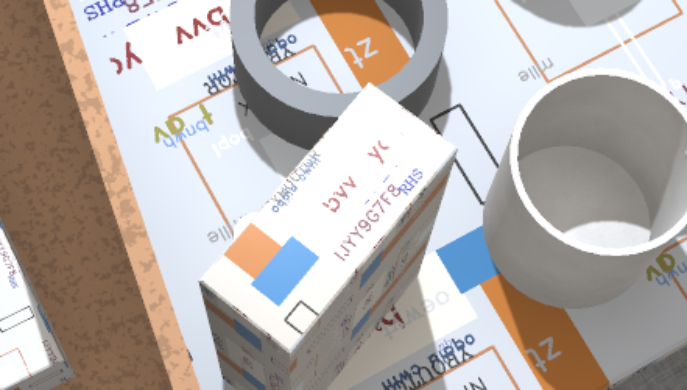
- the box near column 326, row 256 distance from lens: 48.1 centimetres
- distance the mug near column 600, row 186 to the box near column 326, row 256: 22.8 centimetres
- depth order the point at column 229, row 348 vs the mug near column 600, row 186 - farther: the mug near column 600, row 186
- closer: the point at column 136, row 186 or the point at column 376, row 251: the point at column 376, row 251
